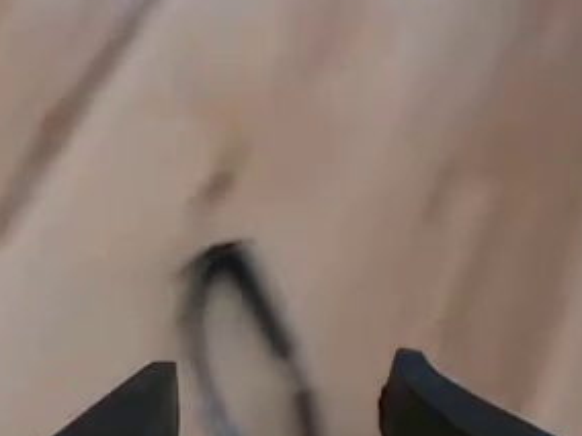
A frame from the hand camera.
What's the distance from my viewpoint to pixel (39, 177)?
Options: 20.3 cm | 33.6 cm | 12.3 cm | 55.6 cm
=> 20.3 cm
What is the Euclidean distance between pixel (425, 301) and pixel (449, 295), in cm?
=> 0.9 cm
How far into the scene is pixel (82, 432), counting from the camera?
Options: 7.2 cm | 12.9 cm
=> 7.2 cm
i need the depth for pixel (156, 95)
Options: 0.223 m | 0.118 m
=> 0.223 m
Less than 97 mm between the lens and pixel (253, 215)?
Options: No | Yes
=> No
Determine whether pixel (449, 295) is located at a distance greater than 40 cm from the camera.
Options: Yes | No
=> No
